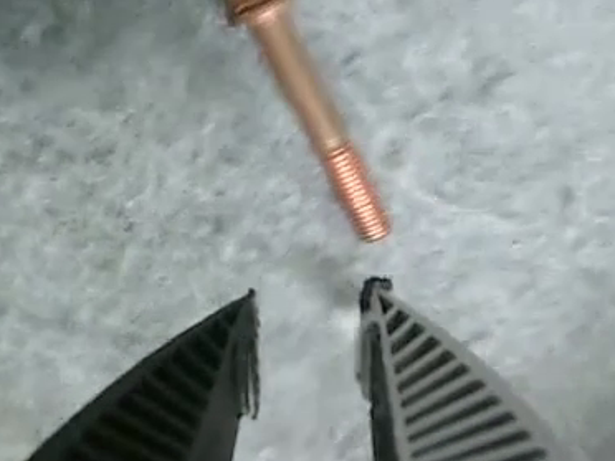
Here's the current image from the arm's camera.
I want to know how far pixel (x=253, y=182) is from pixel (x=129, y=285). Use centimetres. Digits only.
4.0
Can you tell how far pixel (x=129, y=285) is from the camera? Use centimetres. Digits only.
17.7
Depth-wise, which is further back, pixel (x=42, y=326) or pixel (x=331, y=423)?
pixel (x=331, y=423)
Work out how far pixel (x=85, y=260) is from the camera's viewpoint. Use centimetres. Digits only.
17.3
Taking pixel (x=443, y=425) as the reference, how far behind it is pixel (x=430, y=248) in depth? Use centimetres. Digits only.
11.8
